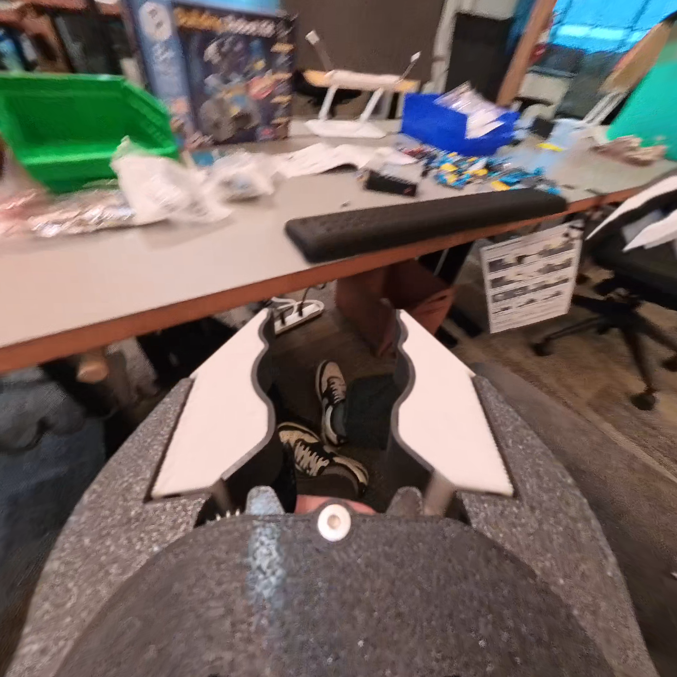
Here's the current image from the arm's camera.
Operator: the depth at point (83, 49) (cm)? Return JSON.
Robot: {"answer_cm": 145.4}
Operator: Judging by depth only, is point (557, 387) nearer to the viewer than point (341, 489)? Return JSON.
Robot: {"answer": false}
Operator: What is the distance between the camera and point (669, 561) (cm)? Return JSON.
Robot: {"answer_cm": 32.2}
